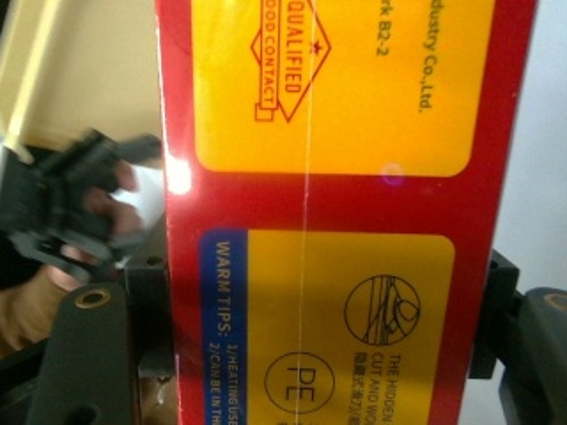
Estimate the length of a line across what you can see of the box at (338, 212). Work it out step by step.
True size ≈ 5.7 cm
Opposite edges: (167, 212), (497, 212)
Size in pixels = 497 − 167 = 330 px
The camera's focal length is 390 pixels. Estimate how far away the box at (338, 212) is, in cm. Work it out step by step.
Depth = focal length × true size ÷ size in pixels = 390 × 5.7 ÷ 330 = 6.7 cm
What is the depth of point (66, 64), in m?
0.313
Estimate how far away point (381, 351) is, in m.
0.074
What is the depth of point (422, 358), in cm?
7.4
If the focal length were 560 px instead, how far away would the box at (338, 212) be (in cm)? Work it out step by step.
Depth = focal length × true size ÷ size in pixels = 560 × 5.7 ÷ 330 = 9.7 cm
